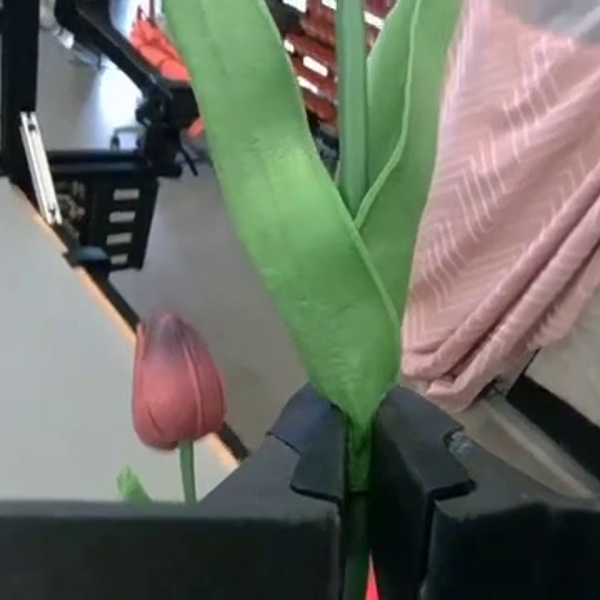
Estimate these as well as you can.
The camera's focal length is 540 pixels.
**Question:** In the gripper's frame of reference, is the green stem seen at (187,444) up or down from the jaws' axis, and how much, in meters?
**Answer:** down 0.048

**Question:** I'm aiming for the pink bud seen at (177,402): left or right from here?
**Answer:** left

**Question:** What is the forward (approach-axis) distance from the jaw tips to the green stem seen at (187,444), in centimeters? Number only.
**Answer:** 5.5

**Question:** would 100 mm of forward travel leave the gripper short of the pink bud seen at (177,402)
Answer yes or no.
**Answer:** no

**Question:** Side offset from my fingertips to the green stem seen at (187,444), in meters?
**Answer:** left 0.047

